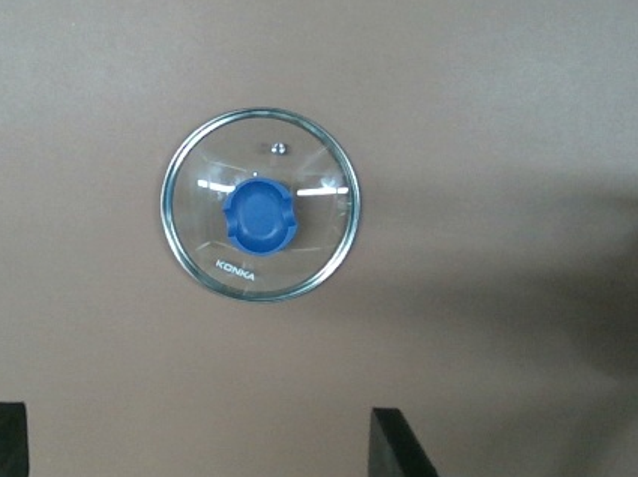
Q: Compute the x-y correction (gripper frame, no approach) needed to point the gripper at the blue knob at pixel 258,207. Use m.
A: Right 0.028 m, up 0.047 m.
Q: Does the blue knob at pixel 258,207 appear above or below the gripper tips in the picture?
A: Above.
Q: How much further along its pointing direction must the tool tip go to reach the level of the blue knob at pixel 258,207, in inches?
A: 11.6 in.
